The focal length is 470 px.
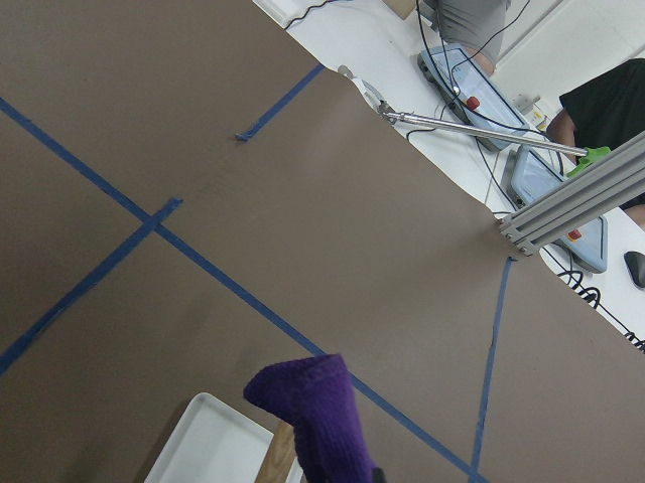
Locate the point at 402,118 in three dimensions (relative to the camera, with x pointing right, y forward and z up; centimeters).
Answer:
(15.6, 92.1, 24.8)

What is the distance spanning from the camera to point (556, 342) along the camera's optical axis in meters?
0.674

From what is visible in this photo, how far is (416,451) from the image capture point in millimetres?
458

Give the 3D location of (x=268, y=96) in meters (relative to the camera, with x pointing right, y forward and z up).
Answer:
(-0.069, 0.595, 0.188)

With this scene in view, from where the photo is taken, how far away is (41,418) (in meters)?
0.310

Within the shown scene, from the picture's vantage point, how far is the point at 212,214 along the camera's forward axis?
0.462 metres

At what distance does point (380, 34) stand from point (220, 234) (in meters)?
0.813

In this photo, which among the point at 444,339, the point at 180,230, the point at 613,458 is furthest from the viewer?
the point at 613,458

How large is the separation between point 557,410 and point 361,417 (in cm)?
31.3

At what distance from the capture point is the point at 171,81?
1.703 ft

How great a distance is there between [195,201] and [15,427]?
236 mm

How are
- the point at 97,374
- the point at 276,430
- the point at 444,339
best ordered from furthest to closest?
the point at 444,339 → the point at 276,430 → the point at 97,374

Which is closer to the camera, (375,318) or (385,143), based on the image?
(375,318)

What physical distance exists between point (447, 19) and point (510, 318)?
3.601 feet

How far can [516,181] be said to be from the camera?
1.025 m

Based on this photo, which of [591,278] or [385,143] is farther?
[591,278]

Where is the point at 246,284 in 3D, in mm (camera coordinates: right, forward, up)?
(-73, 445, -38)

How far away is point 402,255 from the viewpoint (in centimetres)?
58.6

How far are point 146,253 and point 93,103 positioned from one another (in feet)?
0.542

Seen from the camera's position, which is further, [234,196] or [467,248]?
[467,248]

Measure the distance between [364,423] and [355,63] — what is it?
0.741 meters

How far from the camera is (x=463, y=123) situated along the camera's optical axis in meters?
1.068

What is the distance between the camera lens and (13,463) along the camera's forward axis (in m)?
0.291
